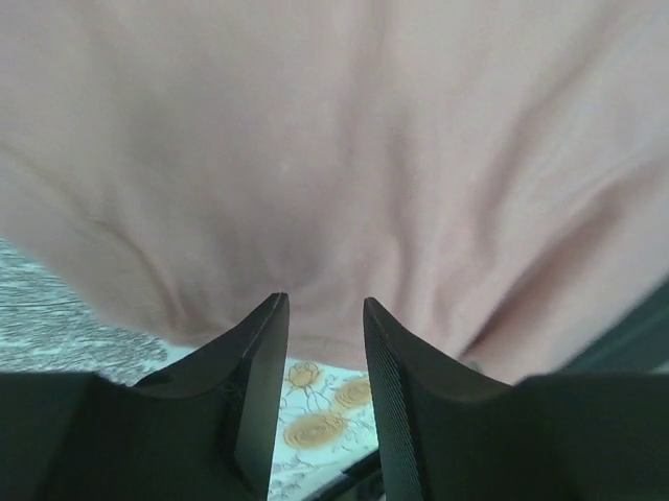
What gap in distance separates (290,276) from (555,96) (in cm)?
12.6

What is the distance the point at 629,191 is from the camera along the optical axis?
0.625 ft

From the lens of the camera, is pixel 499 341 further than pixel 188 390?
Yes

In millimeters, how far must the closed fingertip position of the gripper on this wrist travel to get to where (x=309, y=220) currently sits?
34

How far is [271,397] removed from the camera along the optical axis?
0.362 ft

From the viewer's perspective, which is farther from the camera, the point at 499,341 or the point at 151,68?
the point at 499,341

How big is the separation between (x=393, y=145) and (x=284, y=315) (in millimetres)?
74

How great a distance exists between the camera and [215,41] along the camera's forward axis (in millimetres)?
120

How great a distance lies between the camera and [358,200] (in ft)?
0.531

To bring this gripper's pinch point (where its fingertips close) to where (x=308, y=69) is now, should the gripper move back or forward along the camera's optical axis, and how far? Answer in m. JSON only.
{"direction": "back", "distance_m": 0.020}

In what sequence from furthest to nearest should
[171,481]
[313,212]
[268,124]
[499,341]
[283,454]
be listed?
[283,454] → [499,341] → [313,212] → [268,124] → [171,481]

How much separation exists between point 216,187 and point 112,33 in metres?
0.054

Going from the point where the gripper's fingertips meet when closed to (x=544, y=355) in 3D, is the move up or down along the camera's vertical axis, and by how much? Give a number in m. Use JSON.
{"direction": "down", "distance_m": 0.045}

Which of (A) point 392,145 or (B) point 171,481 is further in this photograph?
(A) point 392,145

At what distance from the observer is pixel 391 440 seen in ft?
0.261

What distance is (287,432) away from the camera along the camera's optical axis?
0.809 ft

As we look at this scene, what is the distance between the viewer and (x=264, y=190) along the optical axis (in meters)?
0.151

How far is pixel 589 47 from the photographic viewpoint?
14.5 cm

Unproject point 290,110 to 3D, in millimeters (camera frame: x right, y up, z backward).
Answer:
(-12, 48, -136)

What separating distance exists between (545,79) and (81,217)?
0.174m

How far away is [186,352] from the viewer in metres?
0.190

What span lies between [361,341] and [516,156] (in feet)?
0.373

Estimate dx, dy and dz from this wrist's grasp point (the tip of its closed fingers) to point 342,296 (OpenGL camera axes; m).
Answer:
(0.009, -0.002, -0.041)

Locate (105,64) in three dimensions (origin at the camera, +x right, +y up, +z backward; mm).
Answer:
(-64, 55, -117)

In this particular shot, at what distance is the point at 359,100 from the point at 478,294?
12.1 cm

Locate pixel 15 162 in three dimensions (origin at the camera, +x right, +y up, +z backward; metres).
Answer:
(-0.097, 0.029, -0.127)

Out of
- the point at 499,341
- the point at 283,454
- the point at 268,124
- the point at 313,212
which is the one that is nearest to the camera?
the point at 268,124
